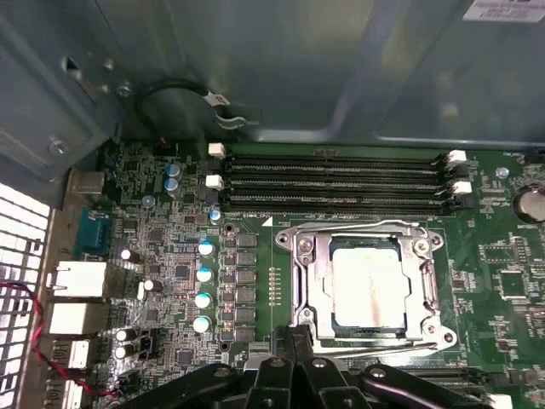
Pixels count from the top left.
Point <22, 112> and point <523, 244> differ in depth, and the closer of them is point <22, 112>.
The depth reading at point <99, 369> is 17.9 centimeters.
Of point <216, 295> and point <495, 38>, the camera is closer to point <495, 38>.
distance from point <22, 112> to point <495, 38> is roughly 18.6 centimeters
